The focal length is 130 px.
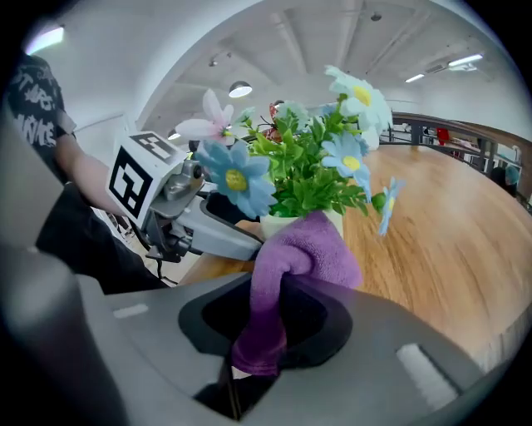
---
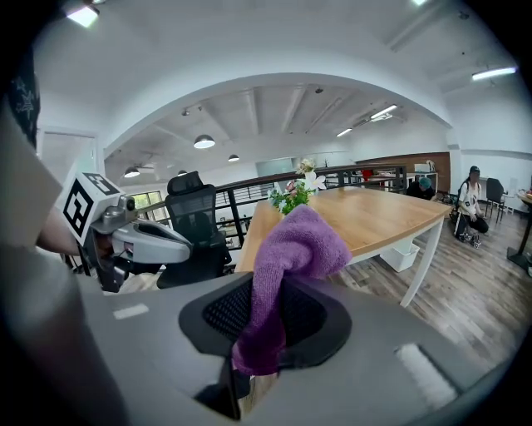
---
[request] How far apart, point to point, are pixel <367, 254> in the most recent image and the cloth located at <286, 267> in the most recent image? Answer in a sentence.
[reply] They're about 335 mm apart.
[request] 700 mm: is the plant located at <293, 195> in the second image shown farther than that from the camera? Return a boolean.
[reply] false
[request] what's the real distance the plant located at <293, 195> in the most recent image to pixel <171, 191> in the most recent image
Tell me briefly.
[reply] About 1133 mm apart.
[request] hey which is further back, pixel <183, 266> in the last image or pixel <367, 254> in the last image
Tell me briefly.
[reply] Probably pixel <183, 266> in the last image.
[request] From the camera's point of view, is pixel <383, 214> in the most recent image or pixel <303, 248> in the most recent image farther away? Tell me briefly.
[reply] Looks like pixel <383, 214> in the most recent image.
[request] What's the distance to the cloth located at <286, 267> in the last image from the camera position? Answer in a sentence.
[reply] The depth is 95 mm.
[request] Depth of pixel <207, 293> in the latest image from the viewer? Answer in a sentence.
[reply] It's 60 mm away.
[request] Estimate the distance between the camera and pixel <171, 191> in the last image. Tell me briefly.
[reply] Looks like 971 mm.
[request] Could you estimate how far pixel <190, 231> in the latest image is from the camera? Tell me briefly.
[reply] About 1049 mm.
